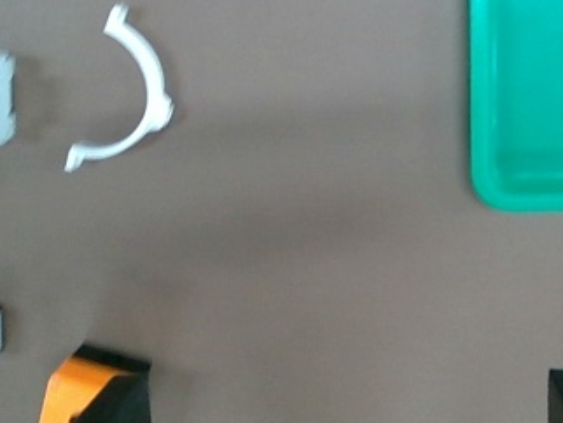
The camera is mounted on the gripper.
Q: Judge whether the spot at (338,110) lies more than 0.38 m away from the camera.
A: yes
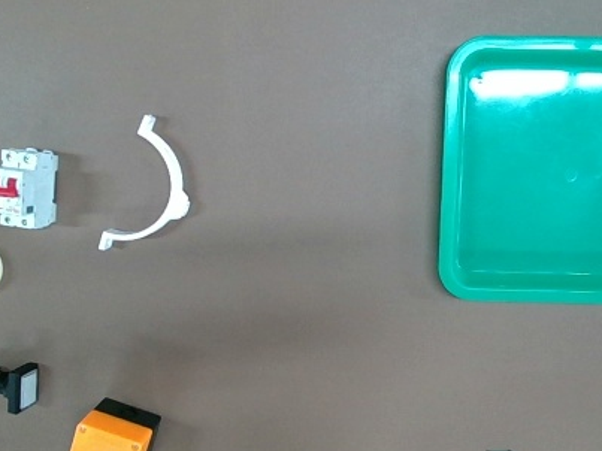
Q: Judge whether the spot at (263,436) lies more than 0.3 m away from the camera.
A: yes
